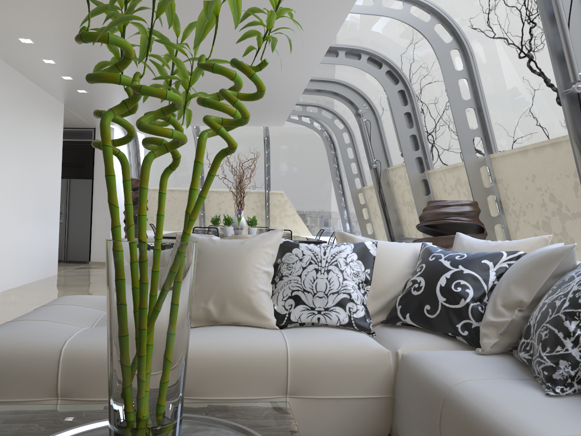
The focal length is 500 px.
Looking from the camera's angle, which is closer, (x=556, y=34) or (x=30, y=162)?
(x=556, y=34)

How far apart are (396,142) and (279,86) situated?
1.91 m

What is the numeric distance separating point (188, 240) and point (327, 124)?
8.56 metres

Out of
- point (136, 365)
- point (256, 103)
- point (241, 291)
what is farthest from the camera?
point (256, 103)

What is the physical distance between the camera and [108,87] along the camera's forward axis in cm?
735

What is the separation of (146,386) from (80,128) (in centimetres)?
1083

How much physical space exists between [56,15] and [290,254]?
374 centimetres

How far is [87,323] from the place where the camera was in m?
2.51

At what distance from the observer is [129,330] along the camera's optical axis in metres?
1.05

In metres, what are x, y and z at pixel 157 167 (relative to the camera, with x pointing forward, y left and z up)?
(11.71, 3.10, 1.17)

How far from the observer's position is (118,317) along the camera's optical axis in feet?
3.46

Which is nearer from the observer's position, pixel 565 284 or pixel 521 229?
pixel 565 284

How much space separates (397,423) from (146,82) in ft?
20.1

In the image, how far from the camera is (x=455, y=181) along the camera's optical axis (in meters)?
5.77

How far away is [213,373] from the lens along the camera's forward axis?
206cm

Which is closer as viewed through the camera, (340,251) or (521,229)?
(340,251)

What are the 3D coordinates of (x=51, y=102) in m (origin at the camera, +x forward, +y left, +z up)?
(8.00, 3.80, 1.84)

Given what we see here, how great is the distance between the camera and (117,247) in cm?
105

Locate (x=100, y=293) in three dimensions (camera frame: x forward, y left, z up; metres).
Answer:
(6.56, 2.47, -0.99)

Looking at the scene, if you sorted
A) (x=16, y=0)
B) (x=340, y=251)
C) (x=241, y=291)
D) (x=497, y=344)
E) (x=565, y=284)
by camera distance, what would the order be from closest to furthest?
1. (x=565, y=284)
2. (x=497, y=344)
3. (x=241, y=291)
4. (x=340, y=251)
5. (x=16, y=0)

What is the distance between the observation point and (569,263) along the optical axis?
1.92 meters

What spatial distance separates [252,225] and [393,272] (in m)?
5.88

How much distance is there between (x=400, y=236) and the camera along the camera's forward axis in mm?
7962
